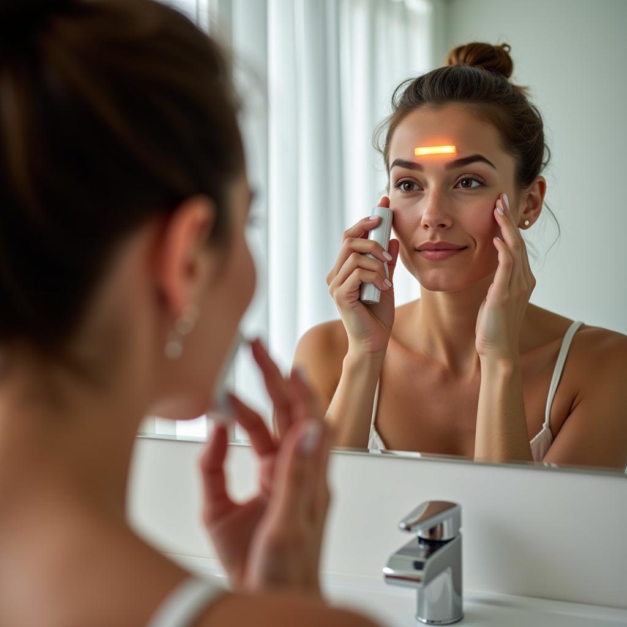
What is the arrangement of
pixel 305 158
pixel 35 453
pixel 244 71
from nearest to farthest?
pixel 35 453, pixel 244 71, pixel 305 158

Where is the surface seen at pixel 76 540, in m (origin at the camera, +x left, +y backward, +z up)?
(0.12, -0.39, -0.11)

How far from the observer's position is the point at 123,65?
40cm

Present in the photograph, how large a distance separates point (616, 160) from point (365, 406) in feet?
1.33

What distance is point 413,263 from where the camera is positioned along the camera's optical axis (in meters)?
0.92

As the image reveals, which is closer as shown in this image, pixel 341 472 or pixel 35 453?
pixel 35 453

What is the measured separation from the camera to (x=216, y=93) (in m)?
0.44

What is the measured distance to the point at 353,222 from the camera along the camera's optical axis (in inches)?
38.6

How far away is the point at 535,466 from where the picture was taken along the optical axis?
855 millimetres

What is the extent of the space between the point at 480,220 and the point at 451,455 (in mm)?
270

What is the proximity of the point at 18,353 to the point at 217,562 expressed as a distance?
2.14ft

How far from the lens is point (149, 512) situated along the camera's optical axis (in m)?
1.04

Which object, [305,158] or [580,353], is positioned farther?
[305,158]

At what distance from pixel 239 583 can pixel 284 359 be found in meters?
0.50

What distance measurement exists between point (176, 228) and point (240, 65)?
142mm

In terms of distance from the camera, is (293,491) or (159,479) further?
(159,479)

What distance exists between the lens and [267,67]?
3.42ft

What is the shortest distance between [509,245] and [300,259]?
0.92ft

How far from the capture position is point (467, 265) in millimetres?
889

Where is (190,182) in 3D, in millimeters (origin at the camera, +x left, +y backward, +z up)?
(66, -420, 70)

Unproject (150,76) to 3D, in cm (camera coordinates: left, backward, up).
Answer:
(8, -40, 12)

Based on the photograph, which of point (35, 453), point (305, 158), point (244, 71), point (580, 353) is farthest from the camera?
point (305, 158)

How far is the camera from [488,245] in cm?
88
